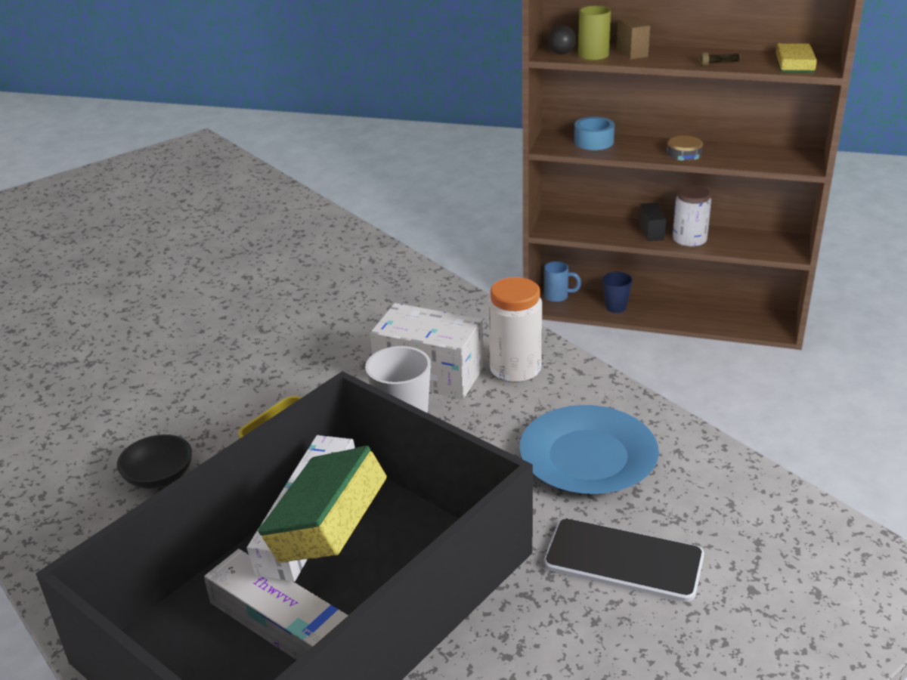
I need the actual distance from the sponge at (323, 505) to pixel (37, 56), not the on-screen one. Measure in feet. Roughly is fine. around 13 ft
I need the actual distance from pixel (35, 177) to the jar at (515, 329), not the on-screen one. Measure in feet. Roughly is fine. around 10 ft
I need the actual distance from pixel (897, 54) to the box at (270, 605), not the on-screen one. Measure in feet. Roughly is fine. around 11 ft
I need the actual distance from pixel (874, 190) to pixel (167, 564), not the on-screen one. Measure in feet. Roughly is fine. around 10 ft
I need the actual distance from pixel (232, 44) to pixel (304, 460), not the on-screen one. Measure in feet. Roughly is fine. around 11 ft
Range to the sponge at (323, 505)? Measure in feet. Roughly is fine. around 3 ft
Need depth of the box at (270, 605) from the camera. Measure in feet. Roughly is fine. around 3 ft
